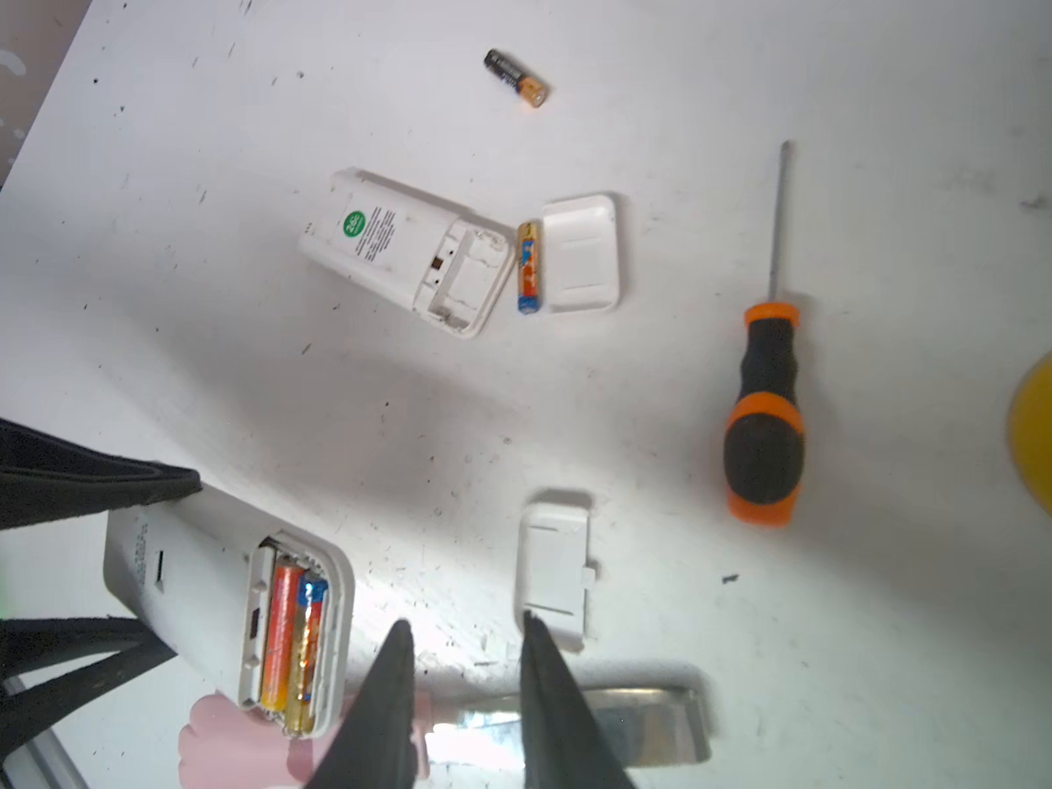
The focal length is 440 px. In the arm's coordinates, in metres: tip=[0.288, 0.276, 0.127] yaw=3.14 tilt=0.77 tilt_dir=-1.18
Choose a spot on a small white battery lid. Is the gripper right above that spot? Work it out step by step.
Small white battery lid: at (552, 567)
Where the gripper would land: (552, 566)
Gap right in the image ≈ 0.000 m
Gap up in the image ≈ 0.000 m
Image right, in the arm's axes = (cos(yaw), sin(yaw)) = (cos(3.14), sin(3.14)) = (-1.000, 0.002)
Image up, in the arm's axes = (-sin(yaw), cos(yaw)) = (-0.002, -1.000)
Move = gap right · image right + gap up · image up = 0.000 · (-1.000, 0.002) + 0.000 · (-0.002, -1.000) = (0.000, 0.000) m
Goal = tip + move = (0.288, 0.276) + (0.000, 0.000) = (0.288, 0.276) m
Length of the move = √(0.000² + 0.000²) = 0.000 m
Lined up (within 0.02 m)? 0.000 < 0.02, so yes
